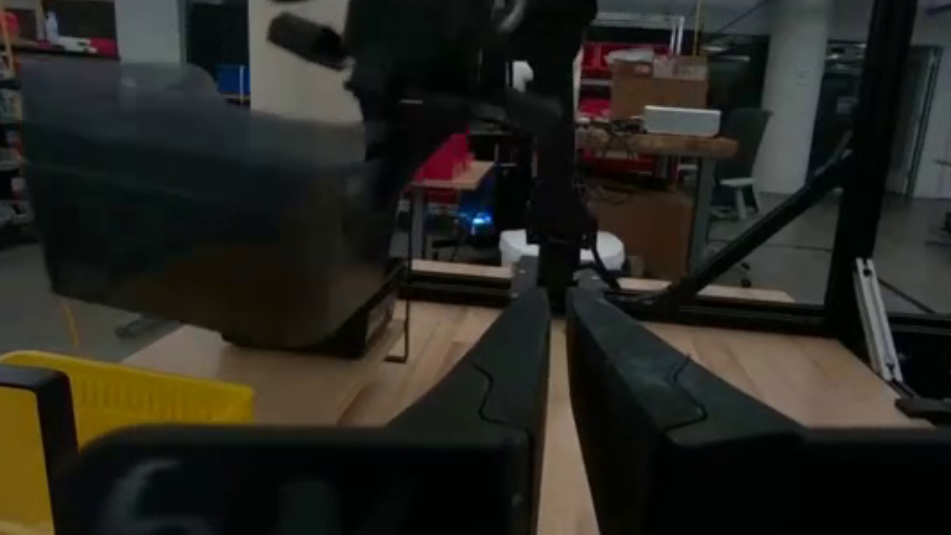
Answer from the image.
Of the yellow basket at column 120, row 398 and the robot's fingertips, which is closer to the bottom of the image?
the yellow basket at column 120, row 398
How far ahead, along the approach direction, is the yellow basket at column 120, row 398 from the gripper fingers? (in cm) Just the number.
18.0
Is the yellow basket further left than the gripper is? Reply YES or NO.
YES
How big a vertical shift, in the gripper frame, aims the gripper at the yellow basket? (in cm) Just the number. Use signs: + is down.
15.5
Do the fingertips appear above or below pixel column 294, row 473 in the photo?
above
